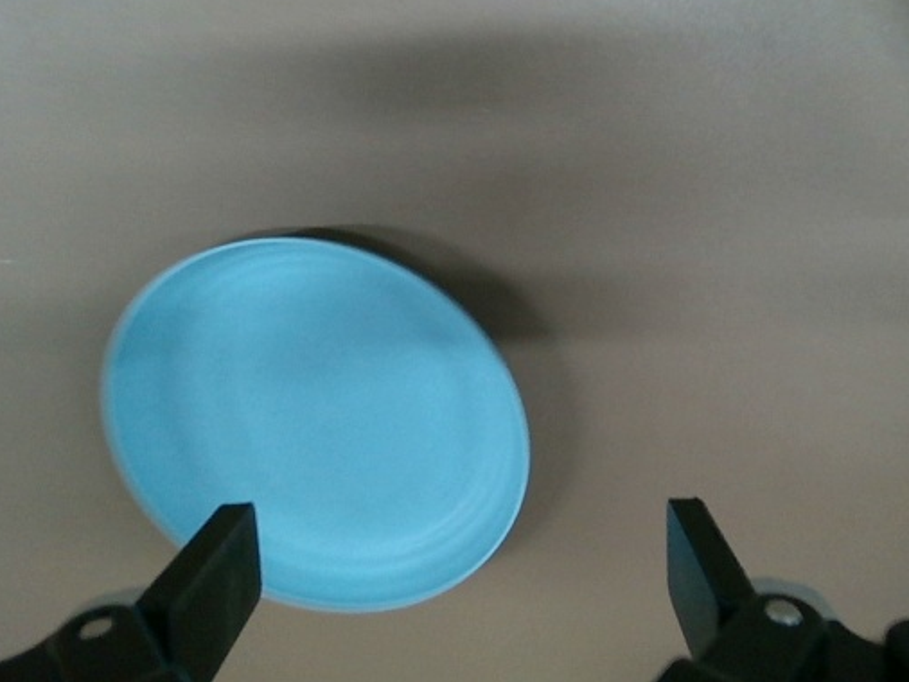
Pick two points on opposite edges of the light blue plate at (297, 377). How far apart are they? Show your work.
Physical size ≈ 20.6 cm
Opposite edges: (128, 310), (507, 530)
Size in pixels = √((507 - 128)² + (530 - 310)²) = 438 px
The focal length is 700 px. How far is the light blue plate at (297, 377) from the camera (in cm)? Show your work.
Distance = focal length × physical size / size in pixels = 700 × 20.6 / 438 = 32.9 cm
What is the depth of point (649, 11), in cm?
26.9
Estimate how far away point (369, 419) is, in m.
0.339
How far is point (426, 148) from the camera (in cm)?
29.5
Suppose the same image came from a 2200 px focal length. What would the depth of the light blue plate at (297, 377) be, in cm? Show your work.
Distance = focal length × physical size / size in pixels = 2200 × 20.6 / 438 = 103.5 cm
